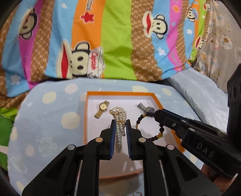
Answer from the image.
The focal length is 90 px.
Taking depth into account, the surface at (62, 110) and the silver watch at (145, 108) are 22.7 cm apart.
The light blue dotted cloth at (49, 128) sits 16.4 cm from the camera.
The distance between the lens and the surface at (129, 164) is 15.0 cm.
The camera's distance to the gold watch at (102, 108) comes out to 23.3 cm.
